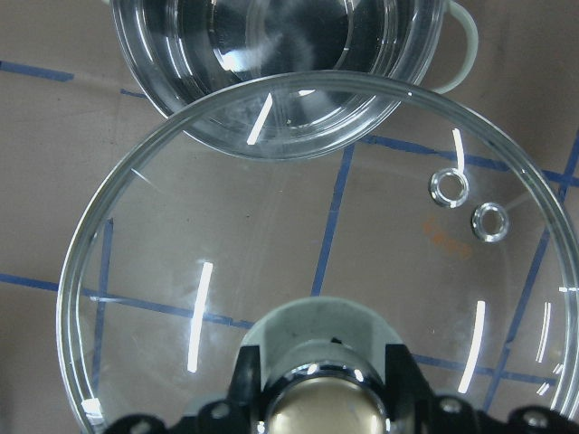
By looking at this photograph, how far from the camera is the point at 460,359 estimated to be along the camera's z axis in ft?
1.620

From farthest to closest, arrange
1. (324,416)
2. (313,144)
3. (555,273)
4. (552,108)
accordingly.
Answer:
1. (555,273)
2. (552,108)
3. (313,144)
4. (324,416)

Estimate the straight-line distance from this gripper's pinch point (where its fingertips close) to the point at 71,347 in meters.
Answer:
0.115

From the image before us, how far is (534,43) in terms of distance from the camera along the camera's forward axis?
424 millimetres

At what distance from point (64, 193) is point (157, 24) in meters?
0.238

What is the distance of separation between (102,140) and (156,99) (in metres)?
0.170

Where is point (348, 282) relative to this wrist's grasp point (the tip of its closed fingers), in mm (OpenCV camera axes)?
(54, 17, 320)

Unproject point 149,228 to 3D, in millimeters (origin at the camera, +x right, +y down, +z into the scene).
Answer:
(-143, 11, 425)

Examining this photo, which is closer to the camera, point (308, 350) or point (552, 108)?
point (308, 350)

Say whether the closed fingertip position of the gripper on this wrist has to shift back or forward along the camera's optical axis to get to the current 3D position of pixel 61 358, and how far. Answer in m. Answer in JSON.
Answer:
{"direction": "forward", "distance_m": 0.027}

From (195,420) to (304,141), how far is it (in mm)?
238

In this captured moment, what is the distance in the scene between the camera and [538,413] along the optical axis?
102 mm

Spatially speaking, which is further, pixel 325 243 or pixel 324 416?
pixel 325 243

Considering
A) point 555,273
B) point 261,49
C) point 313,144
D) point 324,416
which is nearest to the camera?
point 324,416

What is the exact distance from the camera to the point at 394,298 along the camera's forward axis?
1.582 ft

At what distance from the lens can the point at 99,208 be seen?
0.609ft

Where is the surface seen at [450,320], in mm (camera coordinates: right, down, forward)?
(184, 120, 486)

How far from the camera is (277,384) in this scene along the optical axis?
13.6cm

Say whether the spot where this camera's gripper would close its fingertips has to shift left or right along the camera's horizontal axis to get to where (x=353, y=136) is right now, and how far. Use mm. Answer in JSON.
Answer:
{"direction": "right", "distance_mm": 35}

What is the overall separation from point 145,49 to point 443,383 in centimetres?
47.4

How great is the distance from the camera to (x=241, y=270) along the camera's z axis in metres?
0.468

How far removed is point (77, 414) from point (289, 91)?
0.172 m

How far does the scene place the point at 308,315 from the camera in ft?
0.518

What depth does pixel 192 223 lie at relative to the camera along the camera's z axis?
44.9cm

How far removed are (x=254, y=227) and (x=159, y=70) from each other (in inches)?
7.75

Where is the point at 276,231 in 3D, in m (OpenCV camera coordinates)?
(-0.017, 0.017, 0.469)

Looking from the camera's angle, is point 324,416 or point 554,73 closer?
point 324,416
